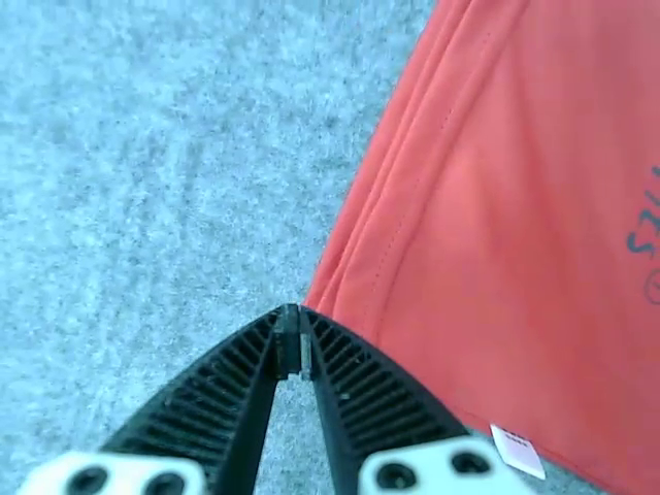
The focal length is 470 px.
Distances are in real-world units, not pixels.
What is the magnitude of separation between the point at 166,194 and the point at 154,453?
9.2 cm

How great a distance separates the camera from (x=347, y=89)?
0.492 ft

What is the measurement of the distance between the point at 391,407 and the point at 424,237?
69mm

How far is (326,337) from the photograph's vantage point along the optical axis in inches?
4.43

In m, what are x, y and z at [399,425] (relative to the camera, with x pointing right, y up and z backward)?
(0.015, -0.033, -0.085)

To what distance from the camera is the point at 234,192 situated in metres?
0.153

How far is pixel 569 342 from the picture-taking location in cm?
15.0

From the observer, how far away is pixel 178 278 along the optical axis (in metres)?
0.157

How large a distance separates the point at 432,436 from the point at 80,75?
0.142m

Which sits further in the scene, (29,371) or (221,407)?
(29,371)

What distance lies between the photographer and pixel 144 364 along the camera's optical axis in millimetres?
161

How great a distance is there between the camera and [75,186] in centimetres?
15.1

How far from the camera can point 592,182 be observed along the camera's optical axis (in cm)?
14.4

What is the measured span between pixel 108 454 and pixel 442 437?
2.21 inches

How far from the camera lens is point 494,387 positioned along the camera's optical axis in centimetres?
15.3

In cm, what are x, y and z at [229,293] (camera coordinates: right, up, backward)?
(-3.0, -1.7, -15.8)

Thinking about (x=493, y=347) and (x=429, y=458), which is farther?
(x=493, y=347)

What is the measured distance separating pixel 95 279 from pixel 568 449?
0.543 ft

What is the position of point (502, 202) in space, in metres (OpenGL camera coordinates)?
(0.057, 0.012, -0.145)

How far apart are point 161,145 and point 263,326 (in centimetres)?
7.0
